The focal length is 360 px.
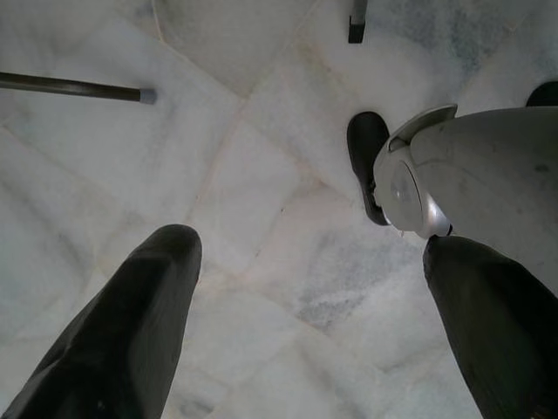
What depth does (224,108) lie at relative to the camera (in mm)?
595

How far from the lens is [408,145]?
0.285 meters

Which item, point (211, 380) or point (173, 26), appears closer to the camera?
point (173, 26)

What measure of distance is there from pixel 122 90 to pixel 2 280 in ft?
1.623

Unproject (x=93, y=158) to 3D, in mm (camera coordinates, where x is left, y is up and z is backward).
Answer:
(338, 87, -635)

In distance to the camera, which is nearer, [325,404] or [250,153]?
[250,153]

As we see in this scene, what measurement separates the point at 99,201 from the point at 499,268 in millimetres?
697

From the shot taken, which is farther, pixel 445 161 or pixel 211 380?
pixel 211 380

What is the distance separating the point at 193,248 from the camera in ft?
0.304

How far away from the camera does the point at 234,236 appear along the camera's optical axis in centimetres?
65.3

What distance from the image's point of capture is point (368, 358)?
699 millimetres

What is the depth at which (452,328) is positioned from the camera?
0.087 m

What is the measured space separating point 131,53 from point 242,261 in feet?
1.329

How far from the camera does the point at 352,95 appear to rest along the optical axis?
57.4cm

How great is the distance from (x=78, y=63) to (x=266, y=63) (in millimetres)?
318

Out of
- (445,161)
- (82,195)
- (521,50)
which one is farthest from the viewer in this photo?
(82,195)

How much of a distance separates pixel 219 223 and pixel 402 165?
42.5 cm

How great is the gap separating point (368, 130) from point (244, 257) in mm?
316

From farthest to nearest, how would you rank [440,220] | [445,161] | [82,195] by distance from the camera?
[82,195] > [440,220] > [445,161]

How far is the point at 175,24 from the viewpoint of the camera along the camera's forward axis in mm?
566

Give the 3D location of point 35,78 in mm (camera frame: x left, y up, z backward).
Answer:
(356, 184, -509)

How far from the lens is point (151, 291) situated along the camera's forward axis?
6.6cm

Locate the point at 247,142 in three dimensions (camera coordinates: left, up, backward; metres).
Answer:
(0.059, 0.109, -0.607)
